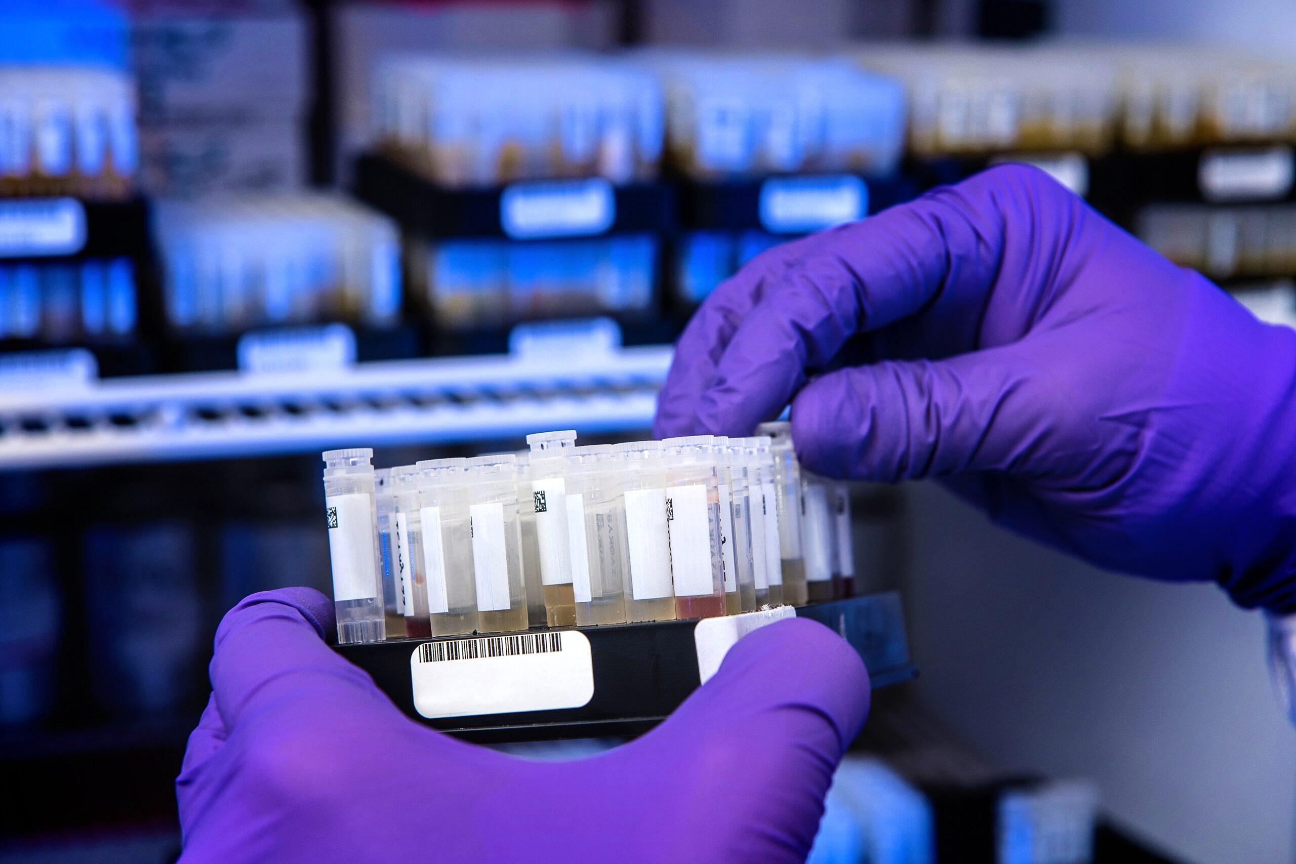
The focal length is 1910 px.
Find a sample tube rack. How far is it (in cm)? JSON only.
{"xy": [598, 670], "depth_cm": 35.1}
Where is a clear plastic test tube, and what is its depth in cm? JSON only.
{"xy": [552, 522], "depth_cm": 36.7}
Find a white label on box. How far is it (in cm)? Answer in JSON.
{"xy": [502, 674], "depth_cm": 34.9}
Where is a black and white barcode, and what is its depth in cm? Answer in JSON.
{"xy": [490, 647], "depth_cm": 35.0}
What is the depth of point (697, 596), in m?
0.366
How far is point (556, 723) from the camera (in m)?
0.351
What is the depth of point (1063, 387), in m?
0.415
